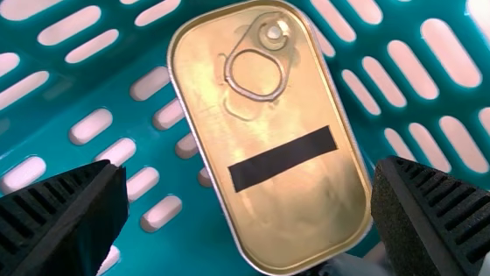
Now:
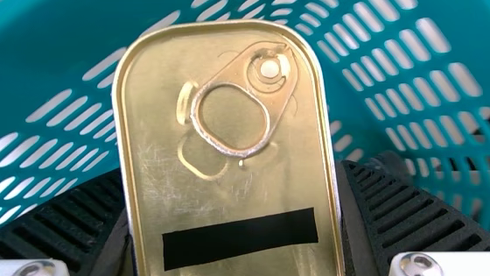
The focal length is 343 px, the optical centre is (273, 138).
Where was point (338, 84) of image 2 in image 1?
hidden
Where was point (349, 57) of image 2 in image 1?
[359, 44]
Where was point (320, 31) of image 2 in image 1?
out of view
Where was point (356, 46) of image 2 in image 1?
[379, 16]
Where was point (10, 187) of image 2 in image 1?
out of view
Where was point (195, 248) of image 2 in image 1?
moved
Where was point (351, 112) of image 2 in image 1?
hidden
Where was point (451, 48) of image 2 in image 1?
out of view
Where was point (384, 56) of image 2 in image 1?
[453, 40]
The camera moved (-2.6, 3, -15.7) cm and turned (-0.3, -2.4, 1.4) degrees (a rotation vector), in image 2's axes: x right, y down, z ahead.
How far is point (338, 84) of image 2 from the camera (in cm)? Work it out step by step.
Match in image 1: hidden, so can't triangulate
Estimated depth ≈ 32.9 cm
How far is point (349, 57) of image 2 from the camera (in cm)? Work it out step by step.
Match in image 1: (359, 44)
Lens distortion: small
Without the rotation = (359, 44) rotated by (0.3, 2.4, -1.4) degrees = (372, 39)
Shift in x = 372 − 349 = 23 px
Pixels from centre = 372 − 273 = 99 px
Depth = (focal length × move right − pixels from centre × move ahead) ÷ shift = (343 × (-2.6) − 99 × (-15.7)) ÷ 23 = (-891.8 − (-1554.3)) ÷ 23 = 662.5 ÷ 23 = 28.8 cm
